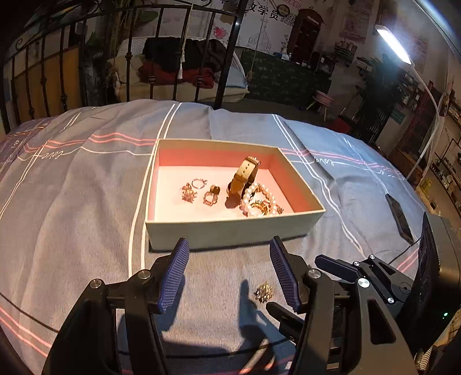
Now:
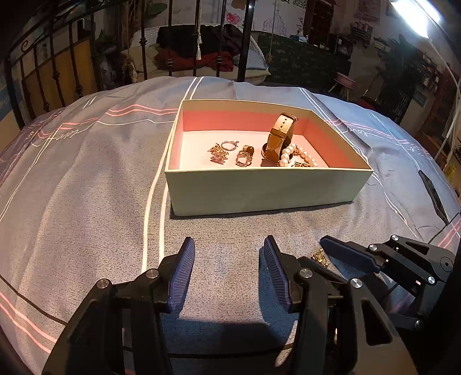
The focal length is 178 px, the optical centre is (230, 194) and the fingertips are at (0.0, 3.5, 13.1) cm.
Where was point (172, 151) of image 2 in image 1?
[150, 197]
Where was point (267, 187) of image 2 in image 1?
[225, 232]
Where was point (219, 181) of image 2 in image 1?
[187, 229]
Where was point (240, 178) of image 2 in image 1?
[202, 227]
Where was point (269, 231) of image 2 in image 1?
[227, 265]
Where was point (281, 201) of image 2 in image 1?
[239, 239]
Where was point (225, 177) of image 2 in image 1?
[191, 227]
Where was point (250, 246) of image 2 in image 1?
[212, 276]
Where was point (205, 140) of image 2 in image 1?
[178, 176]
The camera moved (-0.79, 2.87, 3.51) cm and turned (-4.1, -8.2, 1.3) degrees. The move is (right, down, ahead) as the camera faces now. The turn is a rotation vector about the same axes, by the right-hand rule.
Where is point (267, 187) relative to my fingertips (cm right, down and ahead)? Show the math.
In image 1: (225, 232)
Lens distortion: small
Without the rotation = (225, 232) rotated by (4.1, 8.2, -1.3) degrees = (251, 219)
Shift in y = 219 - 187 = 32 px
Pixels from centre = 219 - 194 = 25 px
Depth = (focal length * move down - pixels from centre * move ahead) / shift = (178 * 2.87 - 25 * 3.51) / 32 = (510.86 - 87.75) / 32 = 423.11 / 32 = 13.2 cm
Right of the camera = (x - centre x) * depth / focal length = (267 - 230) * 13.2 / 178 = 2.7 cm
Down from the camera = (y - centre y) * depth / focal length = (187 - 194) * 13.2 / 178 = -0.5 cm
Offset = (right, down, depth) - fingertips = (2.7, -0.5, 13.2) - (0.0, 3.5, 13.1) = (2.7, -4.0, 0.1) cm
Between the fingers? no
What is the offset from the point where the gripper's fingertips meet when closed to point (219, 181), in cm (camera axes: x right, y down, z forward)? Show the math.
In image 1: (187, 229)
Lens distortion: small
Without the rotation = (187, 229) rotated by (4.1, 8.2, -1.3) degrees = (214, 216)
Shift in y = 216 - 181 = 35 px
Pixels from centre = 216 - 194 = 22 px
Depth = (focal length * move down - pixels from centre * move ahead) / shift = (178 * 2.87 - 22 * 3.51) / 35 = (510.86 - 77.22) / 35 = 433.64 / 35 = 12.4 cm
Right of the camera = (x - centre x) * depth / focal length = (219 - 230) * 12.4 / 178 = -0.8 cm
Down from the camera = (y - centre y) * depth / focal length = (181 - 194) * 12.4 / 178 = -0.9 cm
Offset = (right, down, depth) - fingertips = (-0.8, -0.9, 12.4) - (0.0, 3.5, 13.1) = (-0.8, -4.4, -0.7) cm
Between the fingers? no
